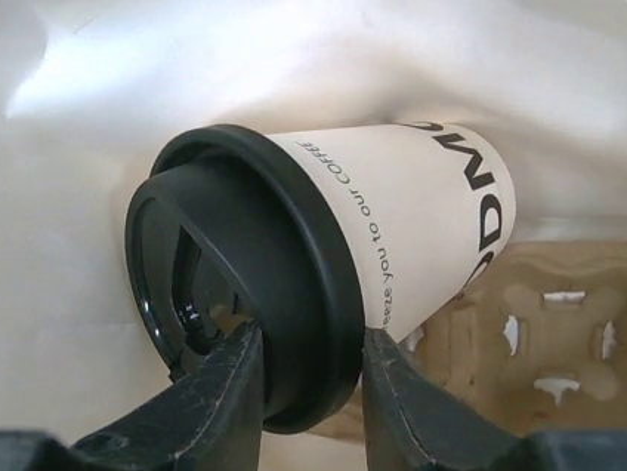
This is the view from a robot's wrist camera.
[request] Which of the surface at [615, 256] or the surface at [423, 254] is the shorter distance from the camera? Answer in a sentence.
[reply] That's the surface at [423, 254].
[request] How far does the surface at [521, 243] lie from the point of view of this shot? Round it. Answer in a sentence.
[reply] That's 26 cm.
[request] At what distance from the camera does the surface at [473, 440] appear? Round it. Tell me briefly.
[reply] Roughly 7 cm.
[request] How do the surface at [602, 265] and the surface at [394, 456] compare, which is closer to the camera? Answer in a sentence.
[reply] That's the surface at [394, 456].
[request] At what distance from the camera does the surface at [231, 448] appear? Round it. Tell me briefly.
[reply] Depth: 8 cm.
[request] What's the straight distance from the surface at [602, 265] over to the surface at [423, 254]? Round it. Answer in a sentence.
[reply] That's roughly 13 cm.
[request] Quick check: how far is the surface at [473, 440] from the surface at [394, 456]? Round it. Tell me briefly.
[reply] Close to 1 cm.
